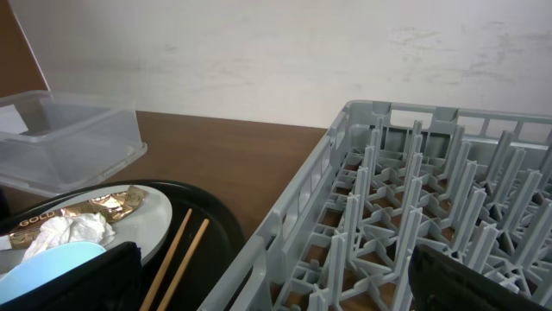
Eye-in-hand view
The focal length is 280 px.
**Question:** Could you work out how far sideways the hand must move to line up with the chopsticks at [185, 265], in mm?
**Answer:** I need to move sideways to line up with the chopsticks at [185, 265], and the move is 98 mm to the left.

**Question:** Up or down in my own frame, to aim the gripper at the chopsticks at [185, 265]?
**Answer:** In the gripper's frame, the vertical direction toward the chopsticks at [185, 265] is down.

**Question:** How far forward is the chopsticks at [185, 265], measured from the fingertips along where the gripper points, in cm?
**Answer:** Only counting the approach direction, the chopsticks at [185, 265] is forward of the fingertip plane by 15.4 cm.

